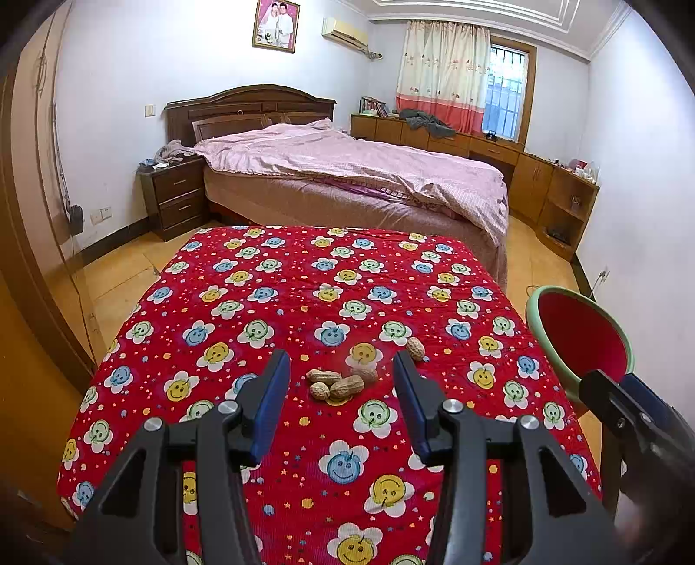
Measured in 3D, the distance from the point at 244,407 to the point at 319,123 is 304.9 cm.
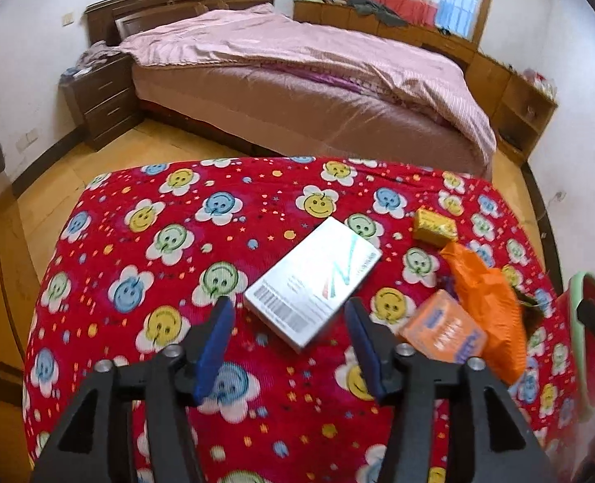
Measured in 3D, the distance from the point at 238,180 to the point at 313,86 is 70.2 cm.
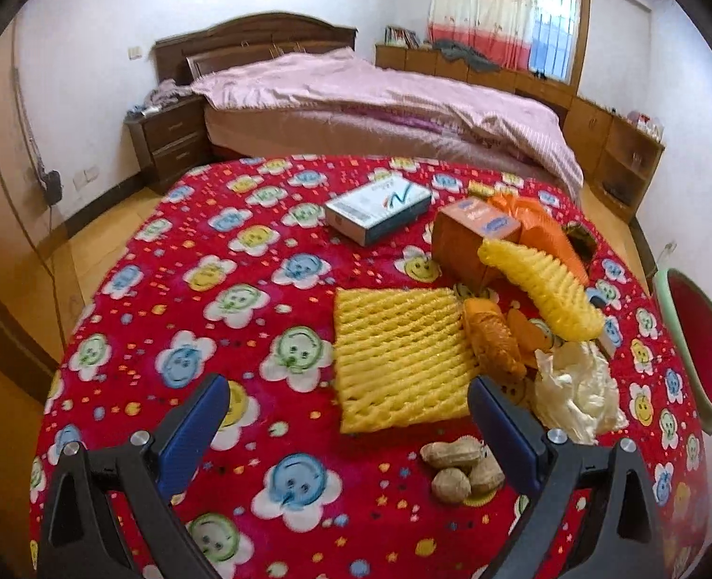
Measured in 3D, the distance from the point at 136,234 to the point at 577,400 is 38.1 cm.
